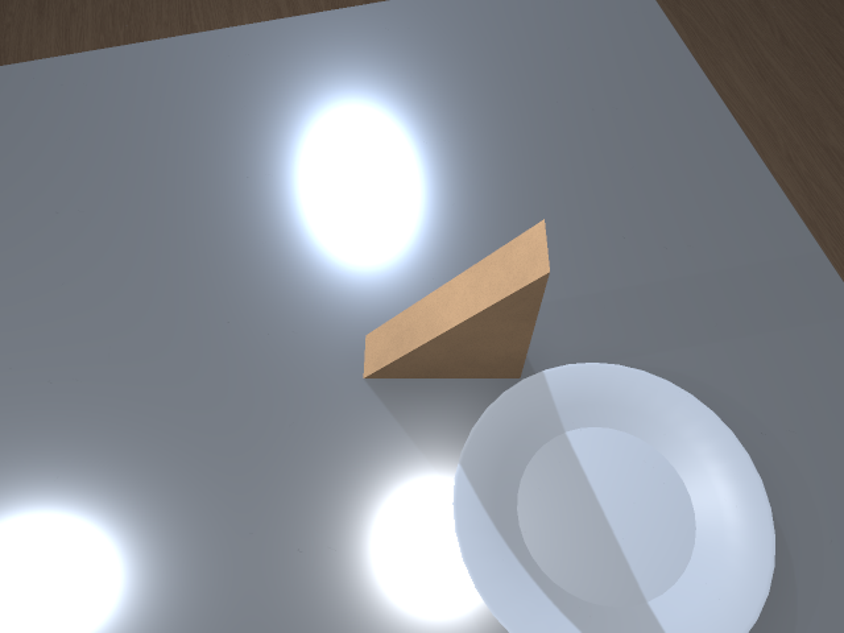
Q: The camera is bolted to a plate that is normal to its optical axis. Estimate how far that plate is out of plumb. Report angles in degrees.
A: 61°
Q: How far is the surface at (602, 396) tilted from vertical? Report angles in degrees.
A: 69°
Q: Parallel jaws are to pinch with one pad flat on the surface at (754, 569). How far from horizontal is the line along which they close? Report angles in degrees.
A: 69°
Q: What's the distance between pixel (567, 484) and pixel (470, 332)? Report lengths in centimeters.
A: 14.4 cm
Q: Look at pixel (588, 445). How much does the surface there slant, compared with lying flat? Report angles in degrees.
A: 0°
